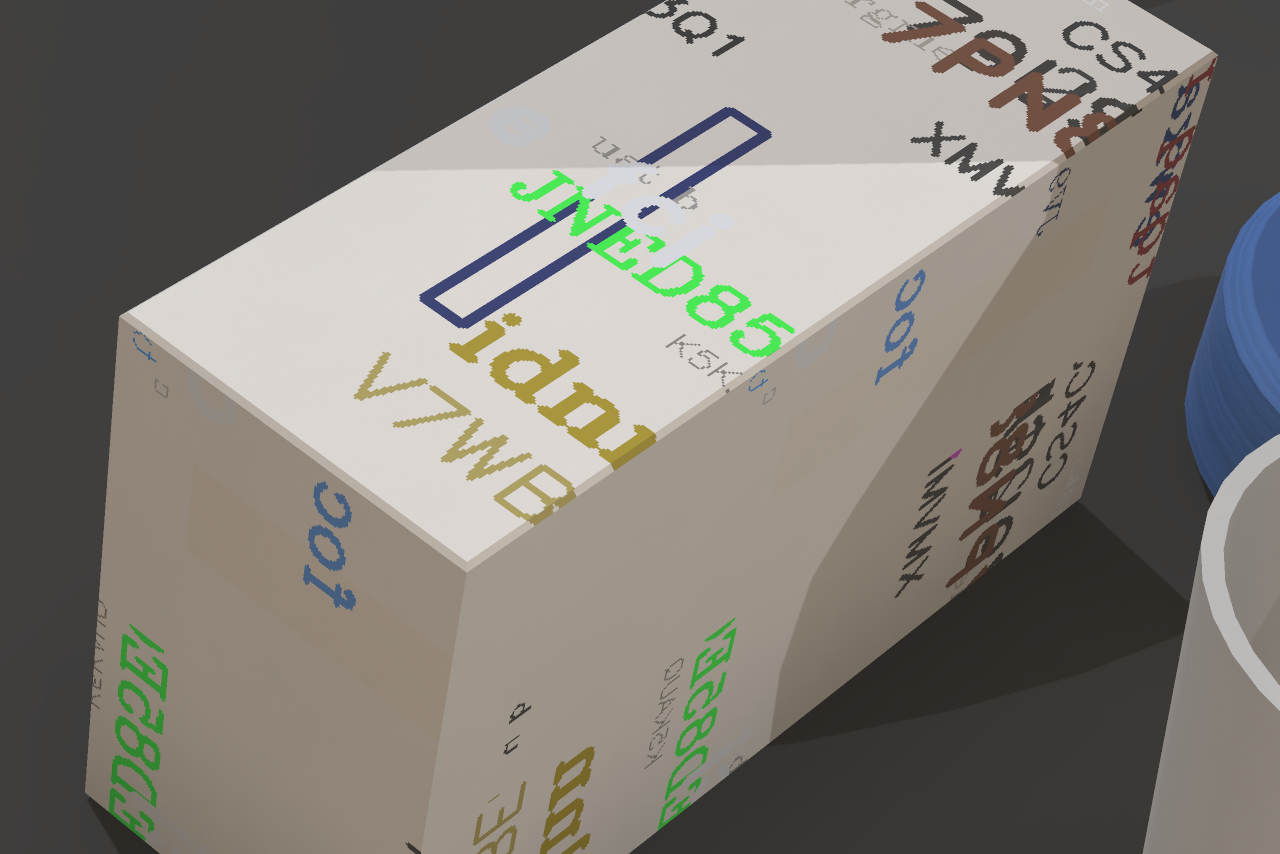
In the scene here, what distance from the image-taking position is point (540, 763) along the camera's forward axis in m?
0.530

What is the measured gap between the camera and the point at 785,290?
1.730ft

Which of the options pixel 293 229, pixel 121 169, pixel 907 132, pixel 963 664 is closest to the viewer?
pixel 293 229

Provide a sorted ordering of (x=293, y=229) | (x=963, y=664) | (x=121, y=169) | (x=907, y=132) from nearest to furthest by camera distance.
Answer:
(x=293, y=229) → (x=907, y=132) → (x=963, y=664) → (x=121, y=169)

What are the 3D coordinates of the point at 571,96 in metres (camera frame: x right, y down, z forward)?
(-0.010, -0.048, 0.553)

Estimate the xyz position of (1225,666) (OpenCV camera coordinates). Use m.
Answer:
(0.074, 0.030, 0.478)

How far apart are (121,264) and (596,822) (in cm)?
15.7

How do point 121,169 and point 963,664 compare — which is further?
point 121,169

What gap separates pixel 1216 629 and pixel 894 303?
0.082 m

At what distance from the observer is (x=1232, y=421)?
0.640 meters

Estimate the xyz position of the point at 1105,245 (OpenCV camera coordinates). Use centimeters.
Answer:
(7.3, -2.8, 59.2)

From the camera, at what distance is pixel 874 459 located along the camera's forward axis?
0.566 meters

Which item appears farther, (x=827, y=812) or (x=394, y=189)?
(x=827, y=812)

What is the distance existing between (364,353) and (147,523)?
4.3 centimetres

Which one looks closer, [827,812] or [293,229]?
[293,229]

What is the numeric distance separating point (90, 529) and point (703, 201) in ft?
0.426

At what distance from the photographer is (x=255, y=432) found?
1.626 feet

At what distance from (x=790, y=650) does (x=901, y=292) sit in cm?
7.0

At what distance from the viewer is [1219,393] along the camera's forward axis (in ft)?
2.116

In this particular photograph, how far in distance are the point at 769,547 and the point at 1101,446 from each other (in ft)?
0.413

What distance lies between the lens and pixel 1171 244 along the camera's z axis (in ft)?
2.316

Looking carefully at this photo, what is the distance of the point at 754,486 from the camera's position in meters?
0.536

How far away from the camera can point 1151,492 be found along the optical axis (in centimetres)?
65.4
